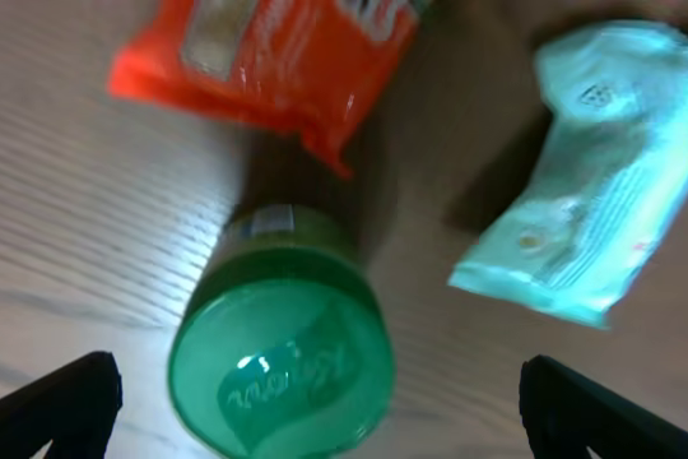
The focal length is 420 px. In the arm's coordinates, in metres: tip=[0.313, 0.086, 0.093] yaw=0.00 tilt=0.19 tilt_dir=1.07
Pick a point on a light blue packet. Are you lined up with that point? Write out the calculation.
Light blue packet: pixel (631, 83)
Spot straight below the gripper: (308, 328)
Offset right in the image ≈ 0.122 m
Offset up in the image ≈ 0.070 m
Image right, in the arm's axes = (cos(yaw), sin(yaw)) = (cos(0.00), sin(0.00)) = (1.000, 0.000)
Image up, in the arm's axes = (-sin(yaw), cos(yaw)) = (0.000, 1.000)
Move = offset right * image right + offset up * image up = 0.122 * (1.000, 0.000) + 0.070 * (0.000, 1.000) = (0.122, 0.070) m
New position = tip + move = (0.313, 0.086) + (0.122, 0.070) = (0.435, 0.156) m
Distance to move = sqrt(0.122^2 + 0.070^2) = 0.141 m
Lined up (within 0.02 m)? 0.141 >= 0.02, so no
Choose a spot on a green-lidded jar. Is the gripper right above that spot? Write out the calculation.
Green-lidded jar: pixel (283, 367)
Spot straight below the gripper: (308, 328)
Offset right in the image ≈ -0.007 m
Offset up in the image ≈ -0.013 m
Image right, in the arm's axes = (cos(yaw), sin(yaw)) = (cos(0.00), sin(0.00)) = (1.000, 0.000)
Image up, in the arm's axes = (-sin(yaw), cos(yaw)) = (0.000, 1.000)
Move = offset right * image right + offset up * image up = -0.007 * (1.000, 0.000) + (-0.013) * (0.000, 1.000) = (-0.007, -0.013) m
New position = tip + move = (0.313, 0.086) + (-0.007, -0.013) = (0.306, 0.073) m
Distance to move = sqrt((-0.007)^2 + (-0.013)^2) = 0.015 m
Lined up (within 0.02 m)? 0.015 < 0.02, so yes
